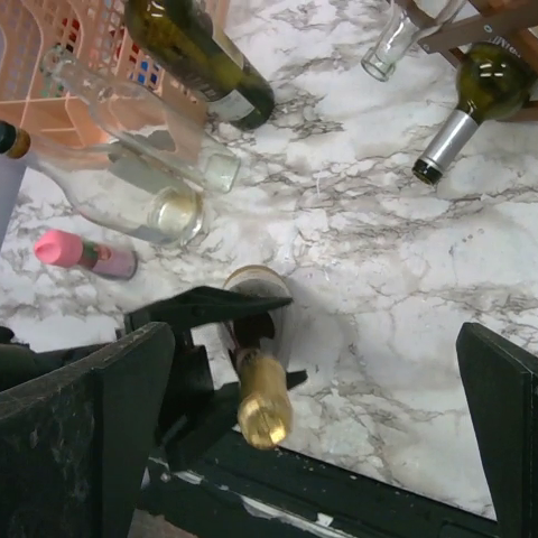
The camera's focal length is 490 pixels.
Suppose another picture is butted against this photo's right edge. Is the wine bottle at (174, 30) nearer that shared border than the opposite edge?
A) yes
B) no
B

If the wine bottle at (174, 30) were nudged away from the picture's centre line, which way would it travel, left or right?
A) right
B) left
B

